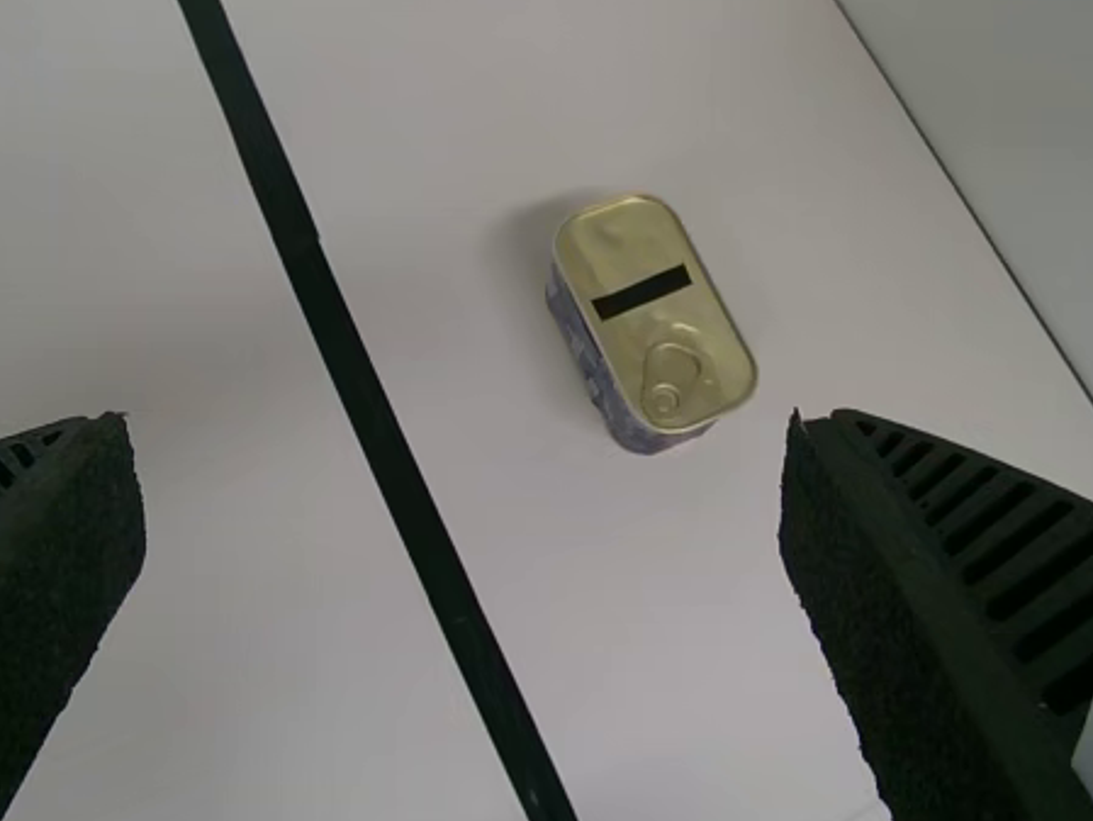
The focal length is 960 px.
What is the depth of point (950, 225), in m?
0.469
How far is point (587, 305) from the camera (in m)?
0.383
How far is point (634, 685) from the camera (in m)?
0.381
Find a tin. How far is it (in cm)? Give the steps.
Position in the image: (653, 317)
Endpoints: (582, 208), (701, 431)
Size in pixels = √((701 − 582)² + (431 − 208)²) = 253 px
Actual size ≈ 10.4 cm
Depth = focal length × actual size ÷ size in pixels = 960 × 10.4 ÷ 253 = 39.5 cm
